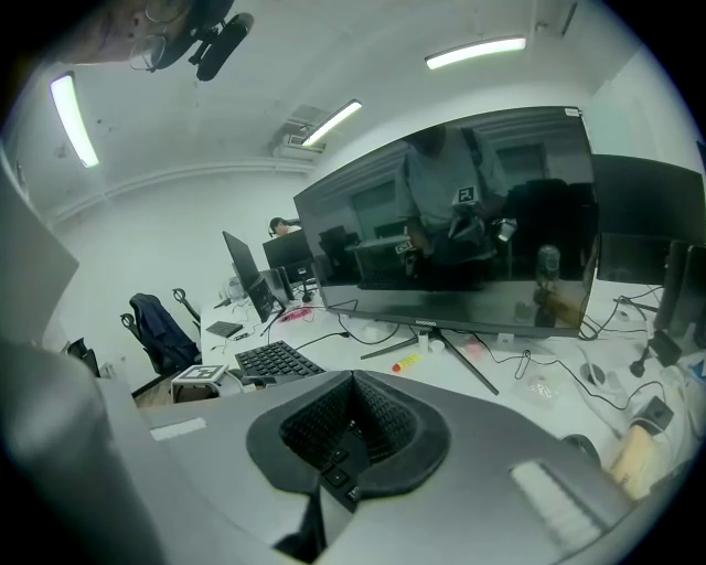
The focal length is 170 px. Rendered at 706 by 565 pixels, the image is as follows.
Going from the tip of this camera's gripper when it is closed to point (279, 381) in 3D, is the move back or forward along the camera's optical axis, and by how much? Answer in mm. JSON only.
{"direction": "forward", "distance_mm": 107}

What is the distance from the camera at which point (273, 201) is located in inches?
121.75

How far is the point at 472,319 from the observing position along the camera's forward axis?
278mm

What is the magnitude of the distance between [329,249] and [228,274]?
3.01m

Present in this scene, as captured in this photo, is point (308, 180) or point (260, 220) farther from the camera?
point (308, 180)

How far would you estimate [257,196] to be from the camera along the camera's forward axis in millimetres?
2844

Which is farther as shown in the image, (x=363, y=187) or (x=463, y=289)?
(x=363, y=187)

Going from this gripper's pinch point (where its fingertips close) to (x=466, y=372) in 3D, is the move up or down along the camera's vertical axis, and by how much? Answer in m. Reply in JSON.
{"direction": "down", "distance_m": 0.136}

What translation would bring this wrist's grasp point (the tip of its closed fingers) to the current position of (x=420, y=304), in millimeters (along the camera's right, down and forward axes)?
(147, -15, 228)

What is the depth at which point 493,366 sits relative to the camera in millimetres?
280

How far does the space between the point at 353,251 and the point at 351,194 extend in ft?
0.41

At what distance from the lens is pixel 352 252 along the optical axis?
0.39 metres

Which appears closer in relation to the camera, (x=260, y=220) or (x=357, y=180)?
(x=357, y=180)

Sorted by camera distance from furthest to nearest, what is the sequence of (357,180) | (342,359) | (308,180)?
(308,180) → (342,359) → (357,180)

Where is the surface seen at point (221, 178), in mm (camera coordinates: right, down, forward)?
(-2446, -1988, 2266)

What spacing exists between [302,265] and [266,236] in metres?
2.46

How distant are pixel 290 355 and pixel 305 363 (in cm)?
5.3

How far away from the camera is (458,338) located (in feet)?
1.27

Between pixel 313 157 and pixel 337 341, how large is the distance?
4.25m

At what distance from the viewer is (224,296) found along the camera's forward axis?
201.8 centimetres

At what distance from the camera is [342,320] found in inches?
26.99

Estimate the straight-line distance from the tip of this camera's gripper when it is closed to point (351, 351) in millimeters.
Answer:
408

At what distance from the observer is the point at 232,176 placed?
2411 millimetres

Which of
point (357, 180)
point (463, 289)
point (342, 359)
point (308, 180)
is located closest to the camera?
point (463, 289)

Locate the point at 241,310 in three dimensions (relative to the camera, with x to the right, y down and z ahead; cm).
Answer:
(-95.2, 20.8, 124.1)

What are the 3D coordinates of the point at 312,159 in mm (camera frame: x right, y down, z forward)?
(-971, -2984, 3317)

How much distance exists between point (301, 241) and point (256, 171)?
10.009ft
